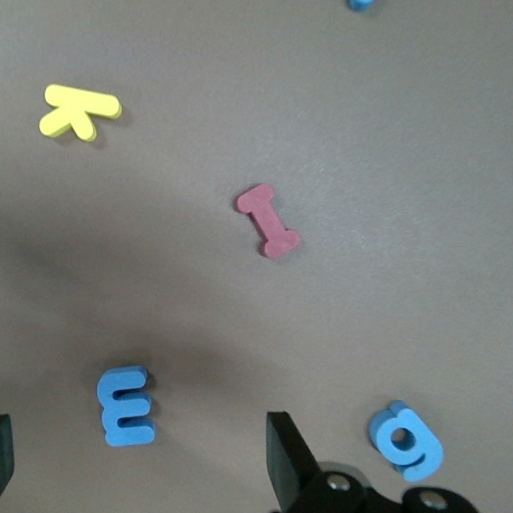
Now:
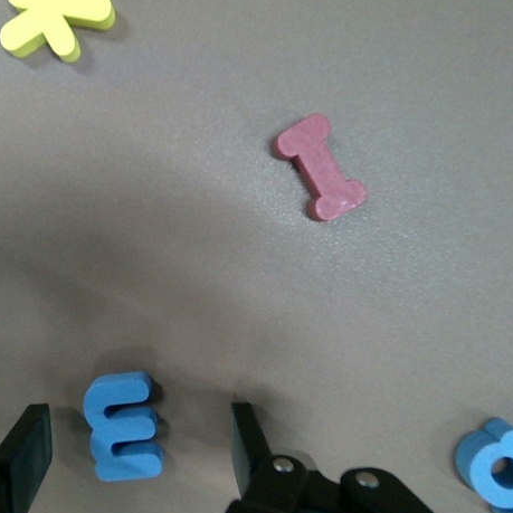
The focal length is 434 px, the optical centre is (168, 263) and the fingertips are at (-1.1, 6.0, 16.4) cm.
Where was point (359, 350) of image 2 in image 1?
[299, 350]
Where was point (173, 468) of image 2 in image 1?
[163, 437]
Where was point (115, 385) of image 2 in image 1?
[120, 375]
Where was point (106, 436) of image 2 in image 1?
[114, 413]
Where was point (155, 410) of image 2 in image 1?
[150, 394]
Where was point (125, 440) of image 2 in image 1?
[128, 416]
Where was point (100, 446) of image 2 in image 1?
[109, 420]
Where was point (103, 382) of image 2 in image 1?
[111, 373]
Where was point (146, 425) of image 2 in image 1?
[143, 405]
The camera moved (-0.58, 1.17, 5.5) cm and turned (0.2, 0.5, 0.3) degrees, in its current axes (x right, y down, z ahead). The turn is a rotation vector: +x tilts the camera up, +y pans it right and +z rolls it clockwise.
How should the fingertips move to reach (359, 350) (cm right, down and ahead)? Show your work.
Match in image 1: (299, 350)
Lens distortion: small
Without the rotation = (299, 350) rotated by (-0.2, -0.5, -0.3) degrees = (295, 351)
Disparity in x = 295 - 359 = -64 px
Pixels from centre = 295 - 168 = 127 px
Depth = (focal length * move right - pixels from centre * move ahead) / disparity = (434 * (-0.58) - 127 * 5.5) / (-64) = (-251.72 - 698.5) / (-64) = -950.22 / (-64) = 14.8 cm
Right of the camera = (x - centre x) * depth / focal length = (359 - 168) * 14.8 / 434 = 6.5 cm
Down from the camera = (y - centre y) * depth / focal length = (350 - 263) * 14.8 / 434 = 3.0 cm
Offset = (right, down, depth) - fingertips = (6.5, 3.0, 14.8) - (-1.1, 6.0, 16.4) = (7.6, -3.0, -1.6) cm
Would the fingertips close on that exact spot? no
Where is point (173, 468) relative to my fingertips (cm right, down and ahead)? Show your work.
Match in image 1: (163, 437)
Lens distortion: small
Without the rotation = (163, 437) rotated by (-0.2, -0.5, -0.3) degrees = (160, 439)
Disparity in y = 439 - 468 = -29 px
Pixels from centre = 439 - 263 = 176 px
Depth = (focal length * move down - pixels from centre * move ahead) / disparity = (434 * 1.17 - 176 * 5.5) / (-29) = (507.78 - 968) / (-29) = -460.22 / (-29) = 15.9 cm
Right of the camera = (x - centre x) * depth / focal length = (173 - 168) * 15.9 / 434 = 0.2 cm
Down from the camera = (y - centre y) * depth / focal length = (468 - 263) * 15.9 / 434 = 7.5 cm
Offset = (right, down, depth) - fingertips = (0.2, 7.5, 15.9) - (-1.1, 6.0, 16.4) = (1.3, 1.5, -0.5) cm
Would the fingertips close on that exact spot? maybe
